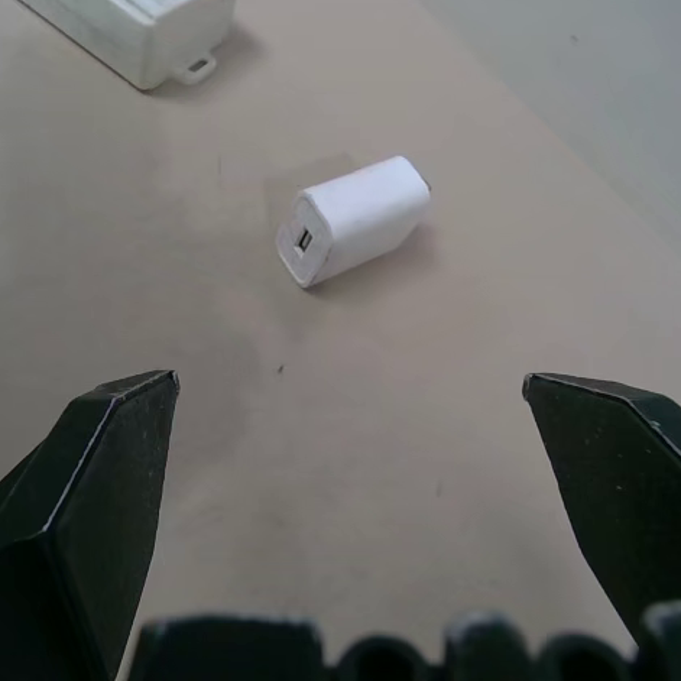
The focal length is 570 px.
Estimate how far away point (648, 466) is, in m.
0.069
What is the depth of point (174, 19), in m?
0.213
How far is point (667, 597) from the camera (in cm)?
6.7
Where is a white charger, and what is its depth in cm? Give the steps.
Location: (349, 219)
Edge pixels: (277, 251), (427, 185)
Span in pixels = √((427 - 277)² + (251 - 185)²) = 164 px
Real span ≈ 5.8 cm
Distance from the camera = focal length · real span / span in pixels = 570 · 5.8 / 164 = 20.2 cm
